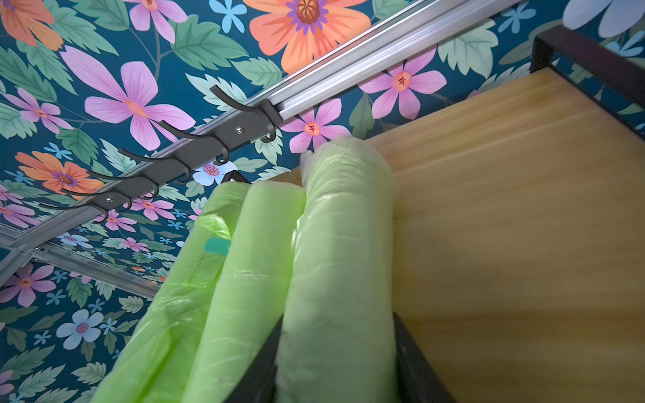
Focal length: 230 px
How far am I from the green roll at pixel (x=247, y=304), measured at the fingertips? Roughly is fine. Roughly 4 cm
